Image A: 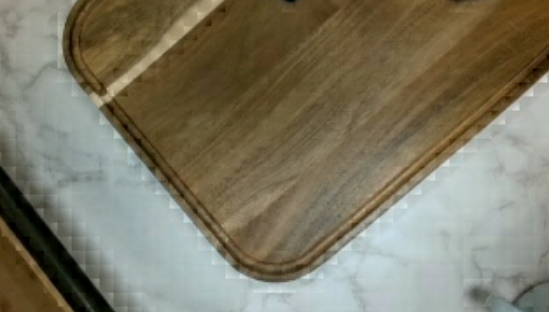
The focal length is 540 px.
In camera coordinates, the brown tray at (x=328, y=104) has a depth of 45 cm.
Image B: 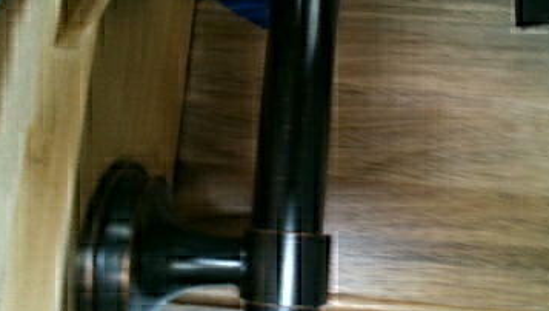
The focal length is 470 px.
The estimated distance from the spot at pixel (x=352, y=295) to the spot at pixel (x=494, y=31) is 13 cm.
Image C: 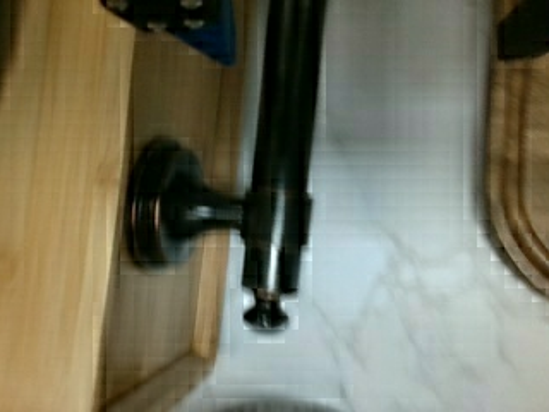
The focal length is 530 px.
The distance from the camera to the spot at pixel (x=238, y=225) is 19 cm.
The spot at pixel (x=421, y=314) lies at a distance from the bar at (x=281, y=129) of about 13 cm.
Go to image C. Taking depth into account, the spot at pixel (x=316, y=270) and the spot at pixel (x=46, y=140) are 15 cm apart.
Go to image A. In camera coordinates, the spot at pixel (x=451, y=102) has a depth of 44 cm.
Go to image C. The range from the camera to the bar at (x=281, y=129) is 19 cm.
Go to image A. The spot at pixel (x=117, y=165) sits 47 cm from the camera.
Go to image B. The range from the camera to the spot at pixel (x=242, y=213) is 20 cm.
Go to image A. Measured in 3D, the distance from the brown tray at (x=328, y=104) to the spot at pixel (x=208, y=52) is 11 cm.
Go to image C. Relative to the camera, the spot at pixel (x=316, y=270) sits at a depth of 27 cm.
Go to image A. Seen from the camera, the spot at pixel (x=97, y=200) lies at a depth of 48 cm.
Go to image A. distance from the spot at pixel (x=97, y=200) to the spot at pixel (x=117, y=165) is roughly 4 cm
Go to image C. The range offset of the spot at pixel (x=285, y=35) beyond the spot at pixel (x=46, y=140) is 3 cm.
